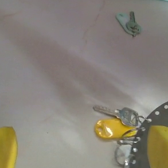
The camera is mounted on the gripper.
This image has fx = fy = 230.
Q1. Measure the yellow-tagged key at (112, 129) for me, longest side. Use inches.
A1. My estimate is 1.8 in.

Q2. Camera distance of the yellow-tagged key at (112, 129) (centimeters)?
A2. Looks like 24.7 cm.

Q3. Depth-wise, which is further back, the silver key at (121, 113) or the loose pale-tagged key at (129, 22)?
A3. It's the loose pale-tagged key.

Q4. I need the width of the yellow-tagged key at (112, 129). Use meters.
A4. It measures about 0.023 m.

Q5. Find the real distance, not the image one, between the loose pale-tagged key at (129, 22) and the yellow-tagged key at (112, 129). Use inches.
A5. Roughly 7.2 in.

